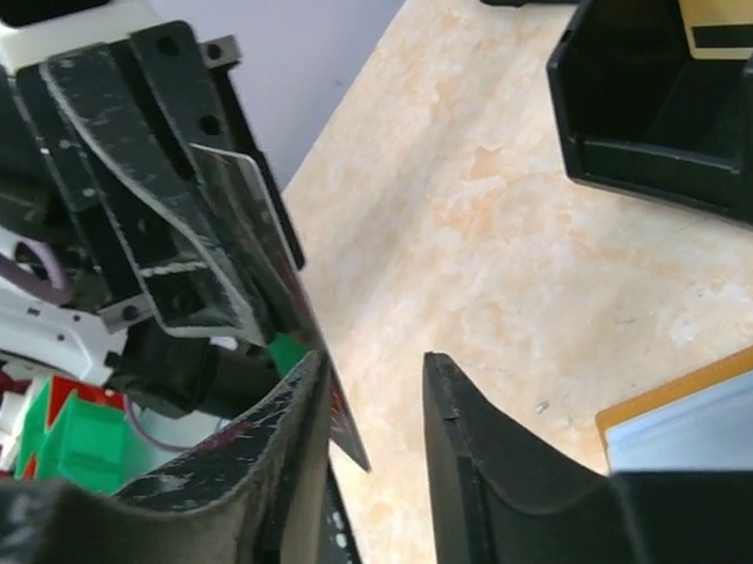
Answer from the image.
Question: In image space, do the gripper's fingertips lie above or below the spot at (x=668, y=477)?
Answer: Above.

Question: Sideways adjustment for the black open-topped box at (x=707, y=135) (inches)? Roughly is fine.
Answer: Right: 6 inches.

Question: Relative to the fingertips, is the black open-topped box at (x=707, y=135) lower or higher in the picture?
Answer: Higher.

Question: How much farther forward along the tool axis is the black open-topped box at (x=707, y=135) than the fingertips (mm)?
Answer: 182 millimeters.

